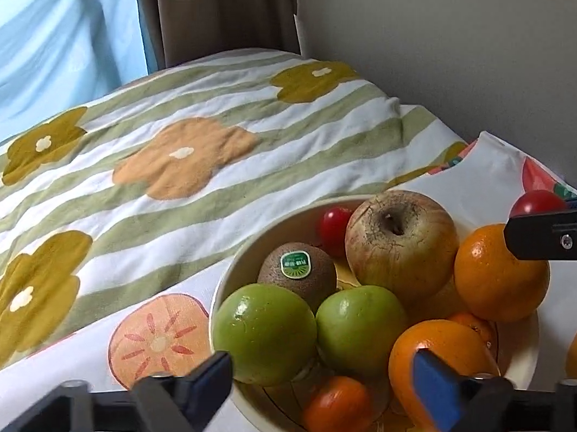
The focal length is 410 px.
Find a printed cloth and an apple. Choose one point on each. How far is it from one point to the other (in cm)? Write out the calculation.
Printed cloth: at (492, 167), depth ≈ 36.2 cm
Apple: at (399, 243), depth ≈ 22.9 cm
Gap in the image plane ≈ 14.8 cm
Depth gap = 36.2 − 22.9 = 13.3 cm
Straight-line distance = √(gap in the image plane² + depth gap²) = √(14.8² + 13.3²) = 19.9 cm
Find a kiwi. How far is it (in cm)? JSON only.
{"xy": [297, 266], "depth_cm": 24.4}
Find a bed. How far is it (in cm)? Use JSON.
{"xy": [156, 144], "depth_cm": 77.6}
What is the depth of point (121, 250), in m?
0.567
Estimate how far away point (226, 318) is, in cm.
20.0
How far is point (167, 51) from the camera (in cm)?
115.5
